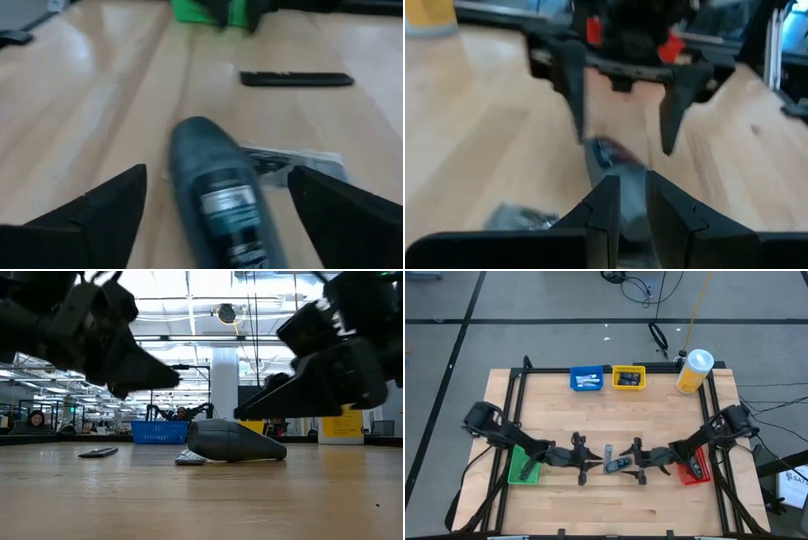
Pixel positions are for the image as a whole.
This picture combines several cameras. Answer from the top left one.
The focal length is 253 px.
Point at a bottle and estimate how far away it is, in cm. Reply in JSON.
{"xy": [218, 192], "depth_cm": 11.0}
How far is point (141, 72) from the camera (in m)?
0.276
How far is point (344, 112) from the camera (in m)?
0.237
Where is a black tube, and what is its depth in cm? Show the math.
Location: (296, 79)
Endpoints: (239, 78), (352, 78)
Size in the image = 352 - 239 = 113 px
Real size ~ 12.8 cm
Distance from the camera = focal length * real size / size in the image = 253 * 12.8 / 113 = 28.7 cm
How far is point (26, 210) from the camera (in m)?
0.148
